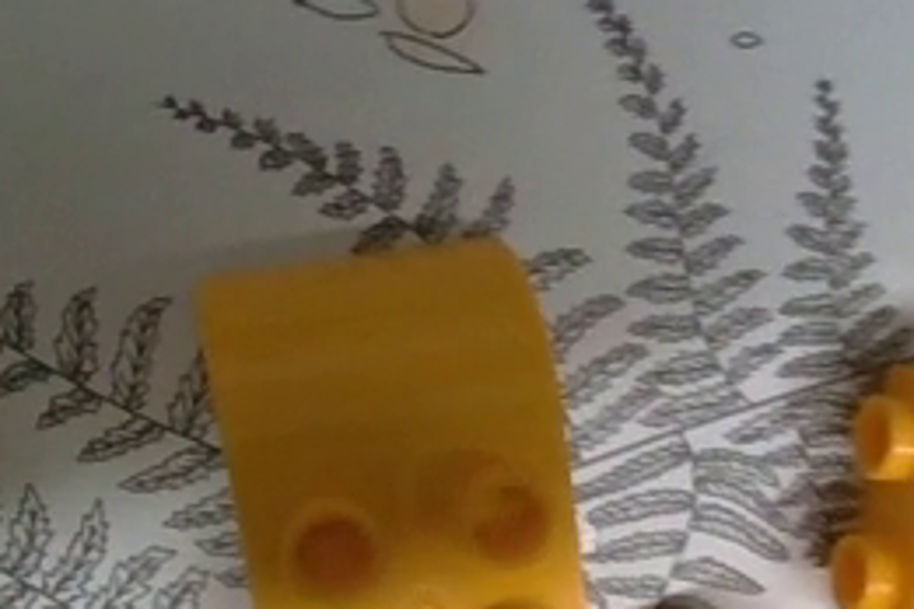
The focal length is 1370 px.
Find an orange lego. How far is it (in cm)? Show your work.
Location: (386, 407)
Opposite edges: (251, 574), (570, 512)
Apparent size = √((570 - 251)² + (574 - 512)²) = 325 px
Actual size ≈ 3.0 cm
Depth = focal length × actual size / apparent size = 1370 × 3.0 / 325 = 12.6 cm
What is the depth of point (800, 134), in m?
0.150
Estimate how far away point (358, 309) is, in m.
0.129
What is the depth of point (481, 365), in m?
0.128
